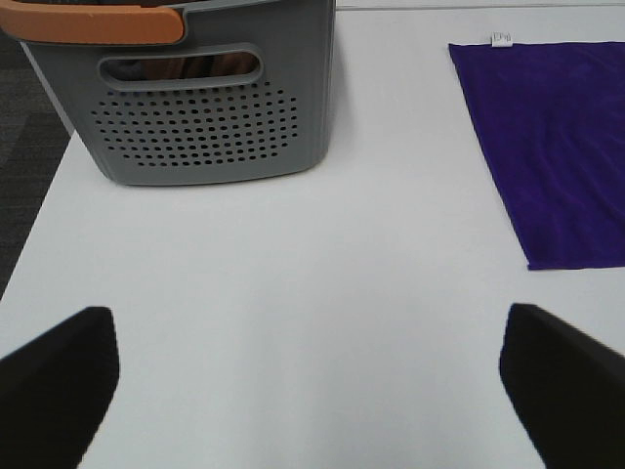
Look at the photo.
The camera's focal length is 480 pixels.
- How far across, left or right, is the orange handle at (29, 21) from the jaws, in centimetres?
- 18.3 cm to the left
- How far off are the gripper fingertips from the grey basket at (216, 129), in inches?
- 12.7 in
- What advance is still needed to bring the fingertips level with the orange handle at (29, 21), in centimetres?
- 24.9 cm
